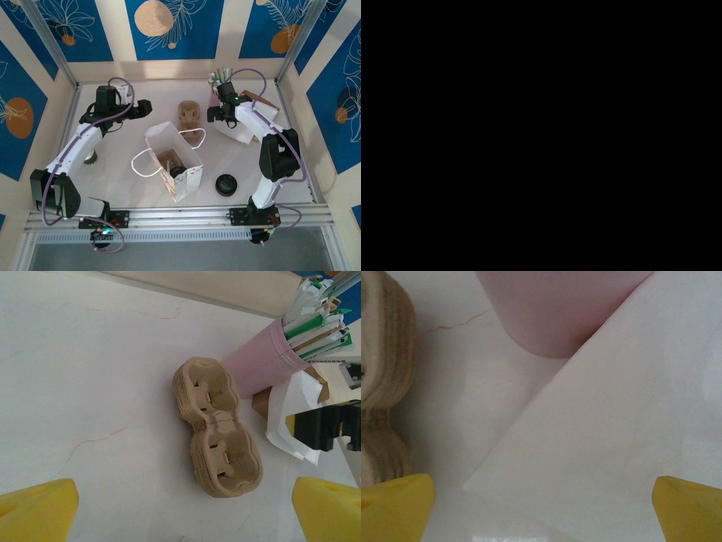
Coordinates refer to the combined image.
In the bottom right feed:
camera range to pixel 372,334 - 128 millimetres
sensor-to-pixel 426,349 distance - 201 millimetres
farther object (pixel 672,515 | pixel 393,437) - pixel 393,437
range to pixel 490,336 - 200 millimetres
